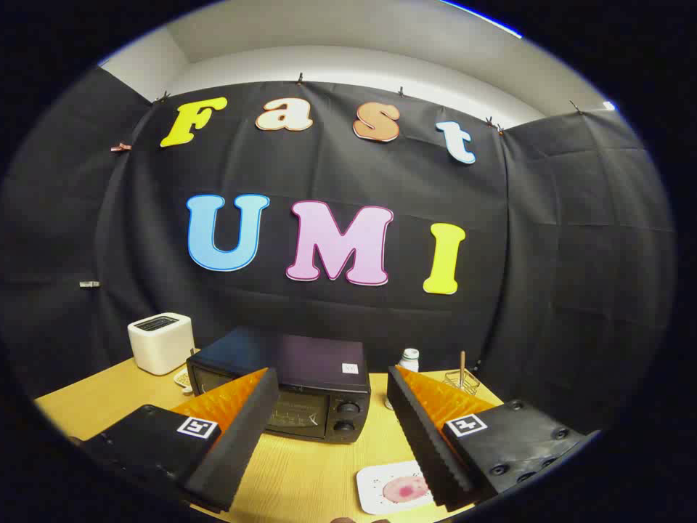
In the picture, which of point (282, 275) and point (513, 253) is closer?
point (282, 275)

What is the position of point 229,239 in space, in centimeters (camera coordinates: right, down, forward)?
(-42.0, -9.4, 77.0)

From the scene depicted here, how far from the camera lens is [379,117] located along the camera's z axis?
0.876 meters

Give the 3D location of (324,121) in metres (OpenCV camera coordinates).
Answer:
(-0.089, -0.676, 0.833)

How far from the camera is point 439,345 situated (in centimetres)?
88.2

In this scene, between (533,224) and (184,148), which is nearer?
(184,148)

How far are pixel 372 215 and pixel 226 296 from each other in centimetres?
62.7

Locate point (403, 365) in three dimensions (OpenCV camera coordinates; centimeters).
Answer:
(13.1, 27.6, 49.5)

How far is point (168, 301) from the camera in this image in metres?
0.704

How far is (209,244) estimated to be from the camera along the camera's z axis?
2.476 feet

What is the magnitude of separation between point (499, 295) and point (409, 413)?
3.571 ft

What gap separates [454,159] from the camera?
0.923m

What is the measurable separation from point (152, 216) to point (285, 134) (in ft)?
2.200

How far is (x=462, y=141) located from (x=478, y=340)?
1.092 m

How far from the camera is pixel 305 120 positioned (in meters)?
0.827

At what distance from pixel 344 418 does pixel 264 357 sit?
19.6 centimetres

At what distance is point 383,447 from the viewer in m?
0.338

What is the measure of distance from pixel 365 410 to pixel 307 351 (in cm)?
18.9

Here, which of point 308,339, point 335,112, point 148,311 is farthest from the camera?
point 335,112

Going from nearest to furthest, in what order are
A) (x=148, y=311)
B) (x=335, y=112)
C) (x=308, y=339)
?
(x=308, y=339)
(x=148, y=311)
(x=335, y=112)

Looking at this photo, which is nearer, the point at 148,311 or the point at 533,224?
the point at 148,311

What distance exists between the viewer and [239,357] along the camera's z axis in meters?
0.369

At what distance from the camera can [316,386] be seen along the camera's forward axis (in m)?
0.319
